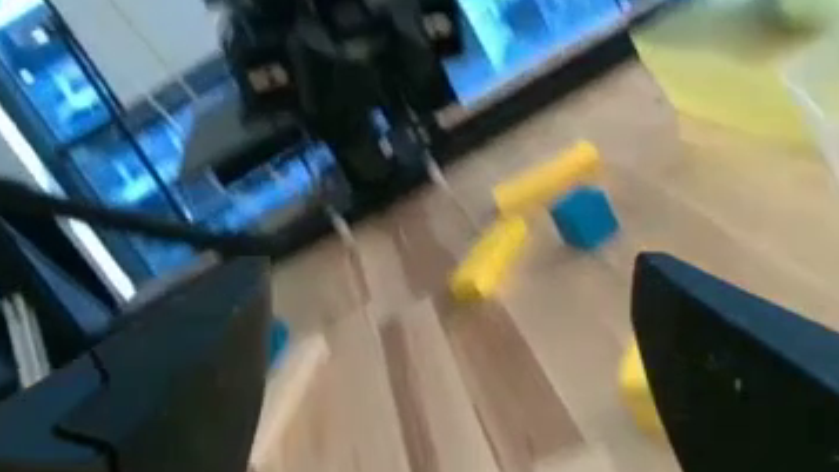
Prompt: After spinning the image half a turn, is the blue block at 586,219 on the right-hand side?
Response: no

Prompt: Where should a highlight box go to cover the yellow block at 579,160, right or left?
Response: right

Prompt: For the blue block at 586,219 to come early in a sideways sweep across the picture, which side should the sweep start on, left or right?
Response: right

